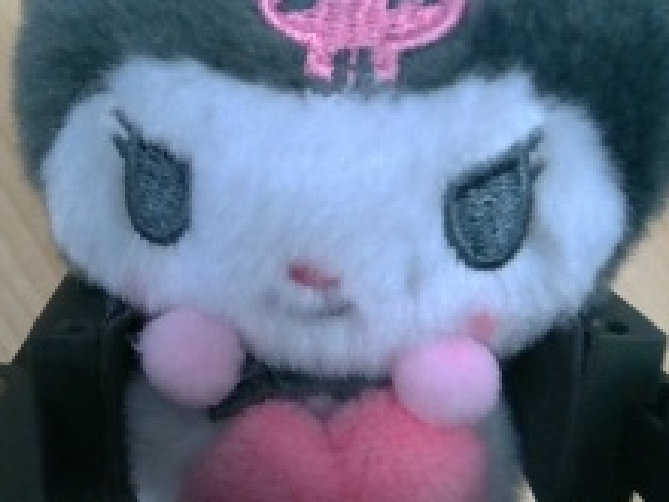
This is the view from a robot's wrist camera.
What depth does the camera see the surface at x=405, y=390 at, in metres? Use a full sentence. The surface at x=405, y=390 is at a depth of 0.073 m.
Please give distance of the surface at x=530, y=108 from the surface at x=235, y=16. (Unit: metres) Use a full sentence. Taking depth into account, the surface at x=530, y=108 and the surface at x=235, y=16 are 0.030 m apart.
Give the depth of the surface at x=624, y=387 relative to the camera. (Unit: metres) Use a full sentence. The camera is separated from the surface at x=624, y=387 by 0.078 m.
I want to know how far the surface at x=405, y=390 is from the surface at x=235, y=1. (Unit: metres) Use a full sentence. A string stretched from the surface at x=405, y=390 to the surface at x=235, y=1 would measure 0.044 m.
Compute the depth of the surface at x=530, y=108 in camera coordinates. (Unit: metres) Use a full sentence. The surface at x=530, y=108 is at a depth of 0.067 m.
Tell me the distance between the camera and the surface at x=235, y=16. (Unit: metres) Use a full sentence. From the viewpoint of this photo, the surface at x=235, y=16 is 0.063 m away.
